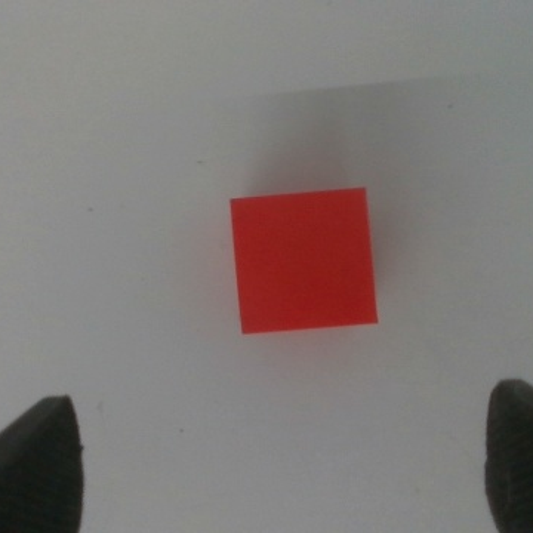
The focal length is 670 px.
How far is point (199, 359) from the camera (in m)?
0.290
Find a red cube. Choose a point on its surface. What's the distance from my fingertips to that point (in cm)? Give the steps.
Where the fingertips would meet: at (289, 441), depth ≈ 11.9 cm
Red cube: at (302, 259), depth ≈ 23.9 cm
Ahead = object depth - fingertip depth = 23.9 - 11.9 = 12.0 cm
Right of the fingertips ≈ 0.9 cm
Down from the fingertips ≈ -3.4 cm
Distance = √(ahead² + right² + down²) = √(12.0² + 0.9² + (-3.4)²) = 12.5 cm
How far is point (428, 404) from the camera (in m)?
0.287
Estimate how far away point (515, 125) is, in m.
0.289
